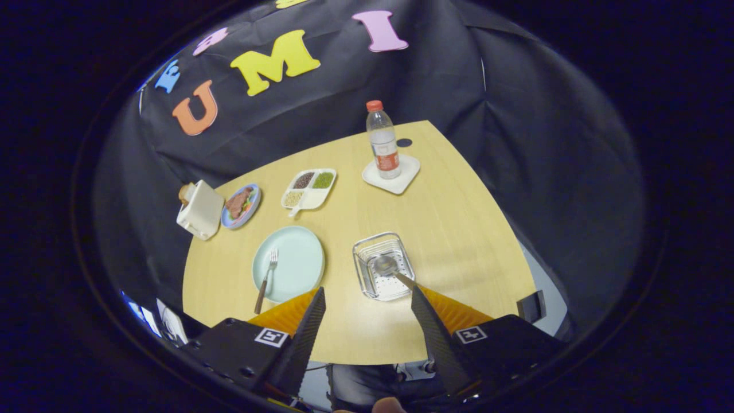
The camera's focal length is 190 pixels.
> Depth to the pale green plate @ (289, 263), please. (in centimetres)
Approx. 39.0 centimetres
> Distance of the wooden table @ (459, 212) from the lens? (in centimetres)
Approx. 38.6 centimetres
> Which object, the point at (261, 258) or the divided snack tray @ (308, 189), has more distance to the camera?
The divided snack tray @ (308, 189)
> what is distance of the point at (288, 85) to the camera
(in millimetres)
Approx. 545 millimetres
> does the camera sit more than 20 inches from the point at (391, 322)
No
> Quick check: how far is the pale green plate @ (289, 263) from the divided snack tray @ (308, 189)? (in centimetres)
Approx. 25.1 centimetres
